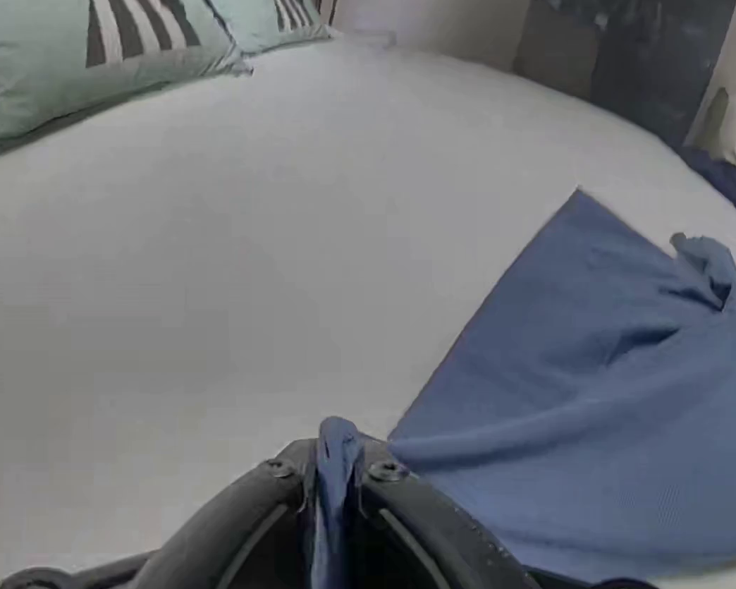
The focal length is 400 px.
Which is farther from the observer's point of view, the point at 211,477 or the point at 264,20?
the point at 264,20

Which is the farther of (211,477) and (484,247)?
(484,247)

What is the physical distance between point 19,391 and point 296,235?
7.26 inches

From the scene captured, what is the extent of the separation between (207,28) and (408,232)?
445mm

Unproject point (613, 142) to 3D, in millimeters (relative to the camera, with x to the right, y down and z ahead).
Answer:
(515, -308, 700)

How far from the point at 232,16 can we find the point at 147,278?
0.693 metres

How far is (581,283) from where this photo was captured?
0.261 m

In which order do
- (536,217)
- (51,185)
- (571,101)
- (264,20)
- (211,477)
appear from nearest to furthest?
(211,477) < (51,185) < (536,217) < (264,20) < (571,101)

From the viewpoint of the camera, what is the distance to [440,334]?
0.691 feet

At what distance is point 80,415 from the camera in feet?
0.447

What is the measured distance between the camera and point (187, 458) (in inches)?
5.40

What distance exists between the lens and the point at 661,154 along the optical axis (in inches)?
31.77

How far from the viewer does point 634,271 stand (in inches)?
11.25

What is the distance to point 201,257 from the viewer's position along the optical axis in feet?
0.727

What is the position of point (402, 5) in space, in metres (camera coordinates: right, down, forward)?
(0.246, -1.834, 2.131)

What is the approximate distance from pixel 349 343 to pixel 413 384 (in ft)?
0.122

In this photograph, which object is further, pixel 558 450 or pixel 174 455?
pixel 558 450

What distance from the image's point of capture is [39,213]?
0.222 m

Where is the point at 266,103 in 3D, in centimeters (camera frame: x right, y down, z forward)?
(-12.2, -23.4, 44.4)

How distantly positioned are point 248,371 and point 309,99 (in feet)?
1.398

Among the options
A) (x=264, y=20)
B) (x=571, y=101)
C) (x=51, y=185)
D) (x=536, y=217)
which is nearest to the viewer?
(x=51, y=185)

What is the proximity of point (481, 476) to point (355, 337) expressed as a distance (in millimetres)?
90

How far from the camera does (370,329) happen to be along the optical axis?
205 millimetres
